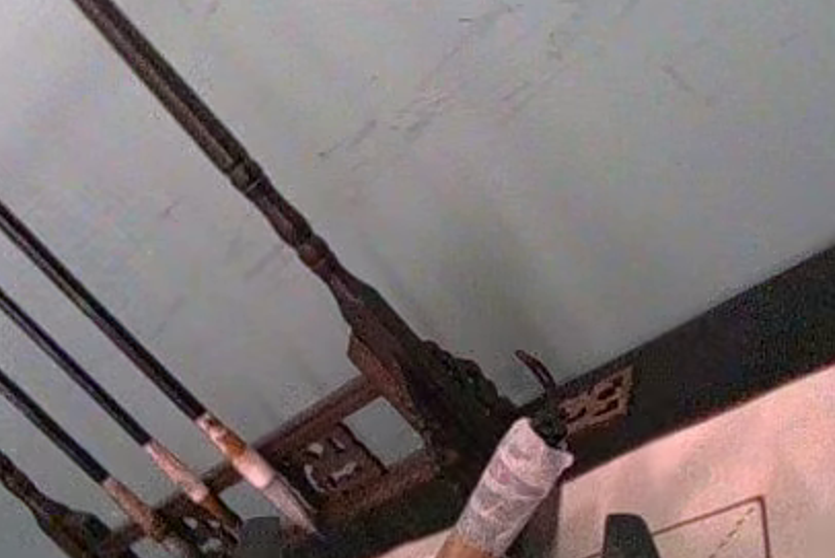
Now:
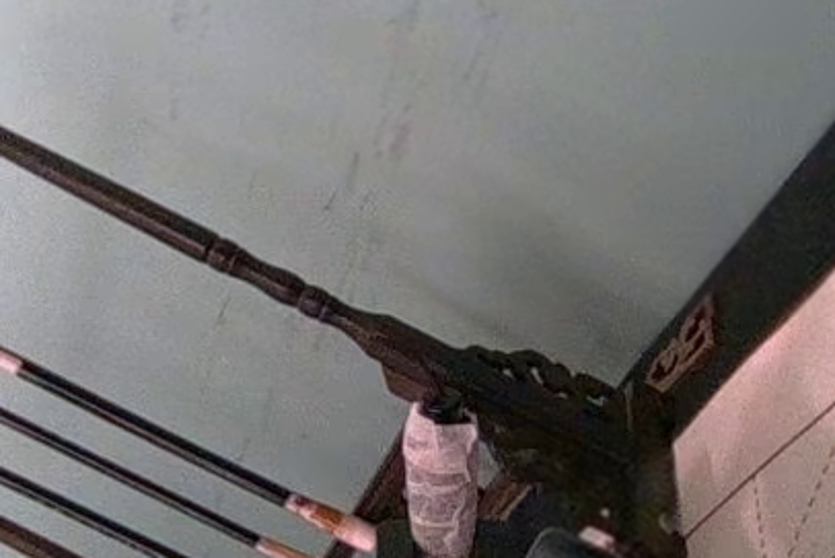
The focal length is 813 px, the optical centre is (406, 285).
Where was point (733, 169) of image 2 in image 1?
[691, 271]
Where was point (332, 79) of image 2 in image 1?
[385, 44]
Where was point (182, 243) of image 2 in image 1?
[211, 148]
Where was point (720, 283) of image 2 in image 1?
[644, 361]
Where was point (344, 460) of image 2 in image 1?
[226, 386]
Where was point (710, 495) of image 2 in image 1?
[591, 542]
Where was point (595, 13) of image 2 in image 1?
[644, 94]
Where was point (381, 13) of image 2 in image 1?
[460, 8]
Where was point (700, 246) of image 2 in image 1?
[635, 322]
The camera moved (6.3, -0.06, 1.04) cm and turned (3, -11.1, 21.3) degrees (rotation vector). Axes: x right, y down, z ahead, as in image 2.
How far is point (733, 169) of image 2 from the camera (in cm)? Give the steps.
In image 1: (691, 271)
Lens distortion: small
Without the rotation = (691, 271) rotated by (-3, 11.1, -21.3) degrees = (859, 171)
Parallax in x = 859 − 733 = 126 px
Pixels from centre = 859 − 406 = 453 px
Depth = (focal length × move right − pixels from centre × move ahead) ÷ parallax = (813 × 6.3 − 453 × 1.04) ÷ 126 = (5121.9 − 471.12) ÷ 126 = 4650.78 ÷ 126 = 36.9 cm
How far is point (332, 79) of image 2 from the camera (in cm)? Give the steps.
In image 1: (385, 44)
Lens distortion: small
Without the rotation = (385, 44) rotated by (-3, 11.1, -21.3) degrees = (461, 83)
Parallax in x = 461 − 332 = 129 px
Pixels from centre = 461 − 406 = 55 px
Depth = (focal length × move right − pixels from centre × move ahead) ÷ parallax = (813 × 6.3 − 55 × 1.04) ÷ 129 = (5121.9 − 57.2) ÷ 129 = 5064.7 ÷ 129 = 39.3 cm
